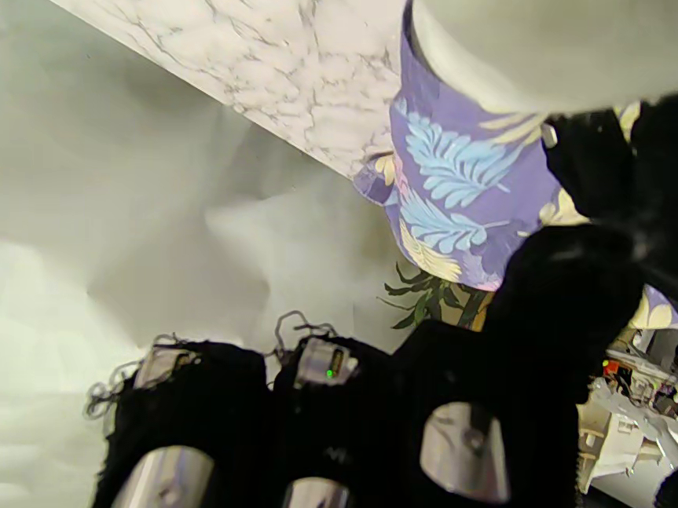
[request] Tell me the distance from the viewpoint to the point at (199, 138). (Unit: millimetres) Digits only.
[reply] 649
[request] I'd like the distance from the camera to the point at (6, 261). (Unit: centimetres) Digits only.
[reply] 50.0
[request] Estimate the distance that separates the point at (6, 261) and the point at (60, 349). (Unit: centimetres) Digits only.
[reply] 13.4
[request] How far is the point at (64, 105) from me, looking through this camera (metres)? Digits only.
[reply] 0.520
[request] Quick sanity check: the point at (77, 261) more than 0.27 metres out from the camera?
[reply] yep
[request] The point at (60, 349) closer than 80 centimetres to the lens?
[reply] yep
